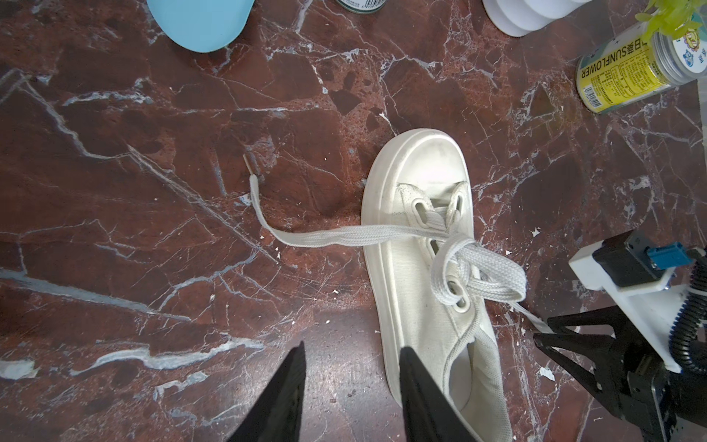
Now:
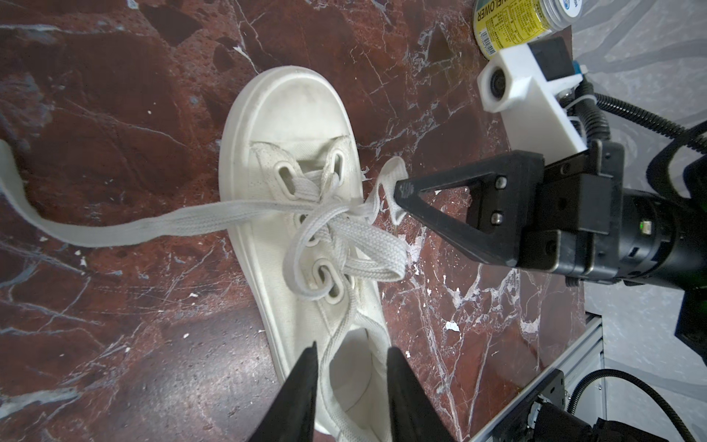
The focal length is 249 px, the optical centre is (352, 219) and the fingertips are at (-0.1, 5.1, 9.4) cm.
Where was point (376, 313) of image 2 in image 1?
[490, 330]
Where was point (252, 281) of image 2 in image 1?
[383, 287]
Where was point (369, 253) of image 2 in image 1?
[494, 276]
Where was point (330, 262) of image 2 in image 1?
[457, 279]
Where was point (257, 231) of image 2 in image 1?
[395, 249]
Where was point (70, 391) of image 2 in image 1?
[260, 343]
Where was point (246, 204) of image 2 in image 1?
[393, 228]
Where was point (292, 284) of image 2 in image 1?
[439, 289]
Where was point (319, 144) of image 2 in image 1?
[445, 187]
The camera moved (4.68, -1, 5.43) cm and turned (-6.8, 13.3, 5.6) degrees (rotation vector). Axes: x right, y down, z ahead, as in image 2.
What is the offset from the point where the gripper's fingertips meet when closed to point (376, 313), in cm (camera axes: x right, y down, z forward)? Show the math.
Match in image 1: (490, 330)
Lens distortion: small
Without the rotation = (490, 330) rotated by (6.8, -13.3, -5.6) degrees = (426, 278)
Parallax in x = 426 - 376 = 50 px
Pixels from centre = 426 - 352 = 74 px
Depth = (focal length × move right - pixels from centre × move ahead) / parallax = (249 × 4.68 - 74 × 5.43) / 50 = (1165.32 - 401.82) / 50 = 763.5 / 50 = 15.3 cm
Right of the camera ≈ 1.5 cm
Down from the camera ≈ 5.4 cm
From the fingertips = (right, down, depth) - fingertips = (1.5, 5.4, 15.3) - (-0.1, 5.1, 9.4) = (1.6, 0.3, 5.9) cm
Between the fingers? no
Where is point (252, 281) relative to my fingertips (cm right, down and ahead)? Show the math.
Match in image 1: (383, 287)
Lens distortion: small
Without the rotation = (383, 287) rotated by (6.8, -13.3, -5.6) degrees = (330, 255)
Parallax in x = 330 - 252 = 78 px
Pixels from centre = 330 - 352 = -22 px
Depth = (focal length × move right - pixels from centre × move ahead) / parallax = (249 × 4.68 - (-22) × 5.43) / 78 = (1165.32 - (-119.46)) / 78 = 1284.78 / 78 = 16.5 cm
Right of the camera ≈ -6.6 cm
Down from the camera ≈ 3.8 cm
From the fingertips = (right, down, depth) - fingertips = (-6.6, 3.8, 16.5) - (-0.1, 5.1, 9.4) = (-6.5, -1.3, 7.1) cm
Between the fingers? no
